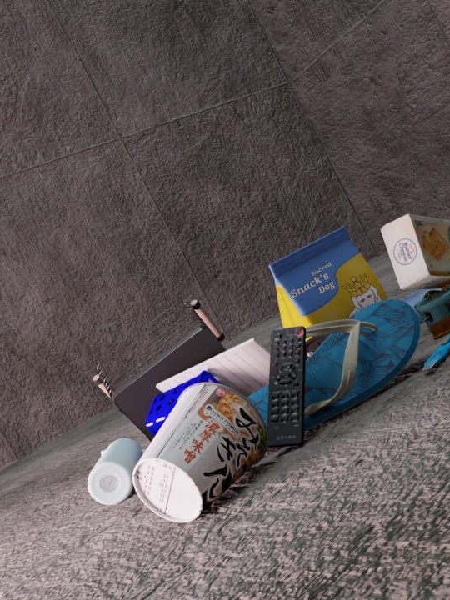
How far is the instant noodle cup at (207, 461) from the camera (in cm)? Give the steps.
Edges: (141, 500), (249, 400)
Real size parallel to the image plane ≈ 16.5 cm
Size in the image = √((249 - 141)² + (500 - 400)²) = 147 px
Focal length ≈ 760 px
Distance = focal length × real size / size in the image = 760 × 16.5 / 147 = 85.3 cm
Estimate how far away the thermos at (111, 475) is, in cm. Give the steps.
Edges: (122, 437), (105, 505)
Real size parallel to the image plane ≈ 11.0 cm
Size in the image = √((122 - 105)² + (505 - 437)²) = 70 px
Distance = focal length × real size / size in the image = 760 × 11.0 / 70 = 119.4 cm
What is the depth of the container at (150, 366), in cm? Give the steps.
Edges: (199, 300), (114, 404)
Real size parallel to the image plane ≈ 24.8 cm
Size in the image = √((199 - 114)² + (404 - 300)²) = 134 px
Distance = focal length × real size / size in the image = 760 × 24.8 / 134 = 140.7 cm
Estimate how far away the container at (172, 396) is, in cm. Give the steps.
Edges: (144, 424), (208, 371)
Real size parallel to the image plane ≈ 14.0 cm
Size in the image = √((208 - 144)² + (424 - 371)²) = 83 px
Distance = focal length × real size / size in the image = 760 × 14.0 / 83 = 128.2 cm
